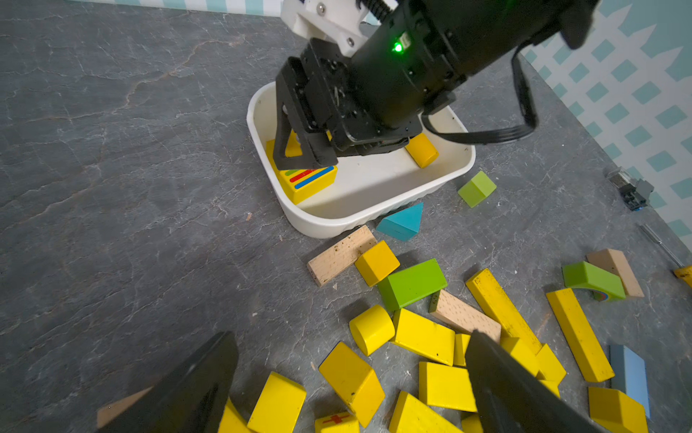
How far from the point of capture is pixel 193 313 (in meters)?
0.200

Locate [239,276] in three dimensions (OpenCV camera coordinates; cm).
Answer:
(-10.1, 5.7, 22.2)

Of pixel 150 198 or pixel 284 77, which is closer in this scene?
pixel 284 77

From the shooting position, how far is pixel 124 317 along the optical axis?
0.615ft

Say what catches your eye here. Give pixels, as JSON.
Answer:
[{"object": "white tray", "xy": [359, 221]}]

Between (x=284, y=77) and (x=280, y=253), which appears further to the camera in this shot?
(x=280, y=253)

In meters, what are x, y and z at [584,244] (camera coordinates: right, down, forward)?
(0.360, 0.049, 0.368)

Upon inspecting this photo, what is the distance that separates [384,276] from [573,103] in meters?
0.690

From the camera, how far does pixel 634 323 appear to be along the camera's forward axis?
32.5 centimetres

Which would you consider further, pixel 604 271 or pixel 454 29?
pixel 604 271

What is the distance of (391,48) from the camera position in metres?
0.135

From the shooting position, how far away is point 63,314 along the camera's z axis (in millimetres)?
179

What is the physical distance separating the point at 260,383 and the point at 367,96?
21.7cm

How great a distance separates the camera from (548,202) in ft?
1.274

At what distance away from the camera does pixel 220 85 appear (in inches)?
12.28

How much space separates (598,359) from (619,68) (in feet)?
1.882

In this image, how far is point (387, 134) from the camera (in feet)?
0.543

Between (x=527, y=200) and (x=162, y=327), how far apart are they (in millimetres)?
476
